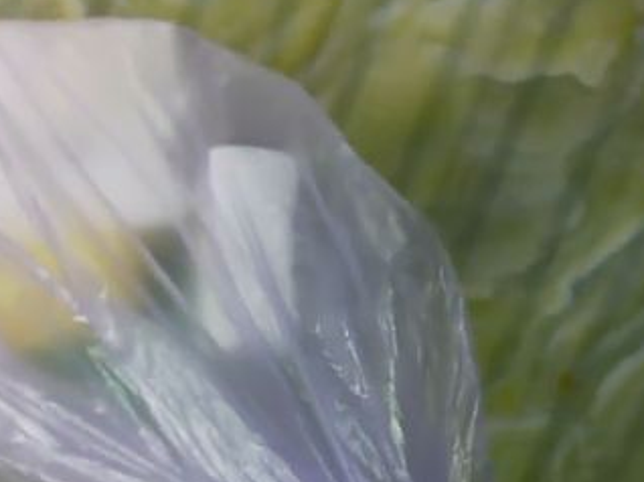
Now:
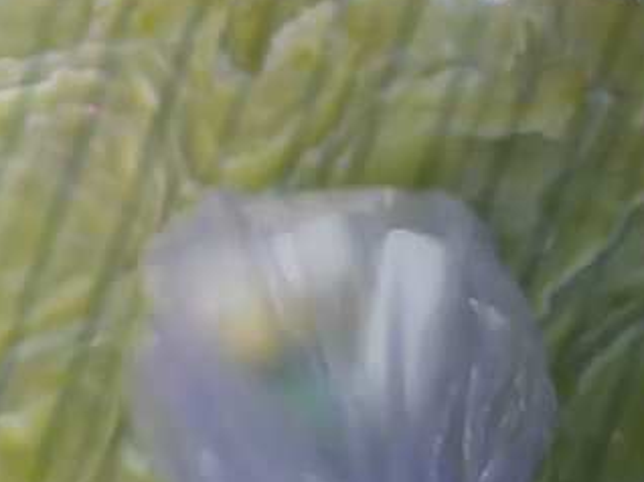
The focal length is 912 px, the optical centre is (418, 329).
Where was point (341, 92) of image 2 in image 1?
[318, 11]
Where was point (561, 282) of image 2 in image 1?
[587, 269]
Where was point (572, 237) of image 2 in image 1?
[603, 214]
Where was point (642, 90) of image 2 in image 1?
out of view
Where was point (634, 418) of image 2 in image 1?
out of view
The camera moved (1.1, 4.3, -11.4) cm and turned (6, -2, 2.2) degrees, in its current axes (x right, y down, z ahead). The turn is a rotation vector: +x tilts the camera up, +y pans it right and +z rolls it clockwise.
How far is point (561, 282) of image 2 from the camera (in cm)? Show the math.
In image 1: (587, 269)
Lens distortion: small
Corrected for the turn = (587, 269) rotated by (-6, 2, -2.2) degrees = (619, 357)
Shift in y = 357 - 282 = 75 px
Pixels from centre = 357 - 329 = 28 px
Depth = (focal length * move down - pixels from centre * move ahead) / shift = (912 * 4.3 - 28 * (-11.4)) / 75 = (3921.6 - (-319.2)) / 75 = 4240.8 / 75 = 56.5 cm
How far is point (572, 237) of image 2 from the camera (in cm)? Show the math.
In image 1: (603, 214)
Lens distortion: small
Corrected for the turn = (603, 214) rotated by (-6, 2, -2.2) degrees = (632, 302)
Shift in y = 302 - 237 = 65 px
Pixels from centre = 302 - 329 = -27 px
Depth = (focal length * move down - pixels from centre * move ahead) / shift = (912 * 4.3 - (-27) * (-11.4)) / 65 = (3921.6 - 307.8) / 65 = 3613.8 / 65 = 55.6 cm
